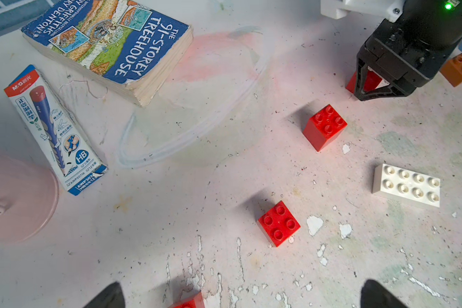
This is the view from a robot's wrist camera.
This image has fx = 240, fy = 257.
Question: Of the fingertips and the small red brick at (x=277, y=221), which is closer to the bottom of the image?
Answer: The fingertips are closer to the bottom edge than the small red brick at (x=277, y=221).

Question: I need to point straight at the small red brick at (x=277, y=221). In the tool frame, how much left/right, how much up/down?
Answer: Shift 3.5 centimetres right and 8.4 centimetres down.

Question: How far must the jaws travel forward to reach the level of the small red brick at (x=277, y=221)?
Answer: Still 12.4 centimetres.

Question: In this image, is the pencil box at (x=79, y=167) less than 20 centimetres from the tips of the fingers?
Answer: No

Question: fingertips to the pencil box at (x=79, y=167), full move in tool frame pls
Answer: The gripper should go 19.9 centimetres left, 6.5 centimetres down and 19.1 centimetres forward.

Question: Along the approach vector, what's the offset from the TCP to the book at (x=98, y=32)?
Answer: About 31.0 centimetres.

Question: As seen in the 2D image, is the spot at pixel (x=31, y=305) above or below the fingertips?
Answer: The spot at pixel (x=31, y=305) appears below the fingertips in the 2D image.

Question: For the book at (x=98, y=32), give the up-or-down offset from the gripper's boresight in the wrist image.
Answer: Just 7.1 centimetres up.

